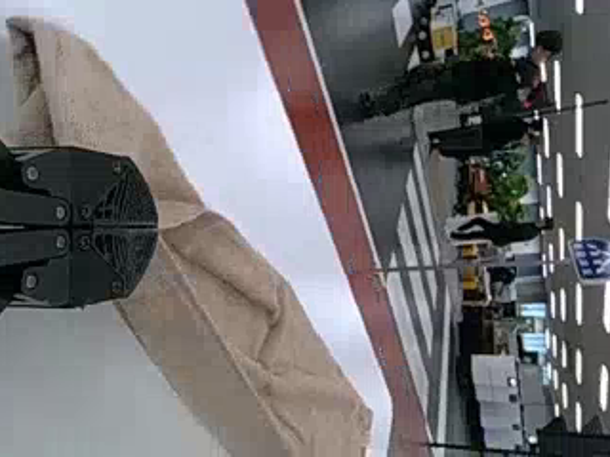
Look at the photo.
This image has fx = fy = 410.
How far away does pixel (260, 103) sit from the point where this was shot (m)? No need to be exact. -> 0.5
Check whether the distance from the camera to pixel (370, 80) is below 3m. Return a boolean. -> False
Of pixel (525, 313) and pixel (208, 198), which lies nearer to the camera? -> pixel (208, 198)
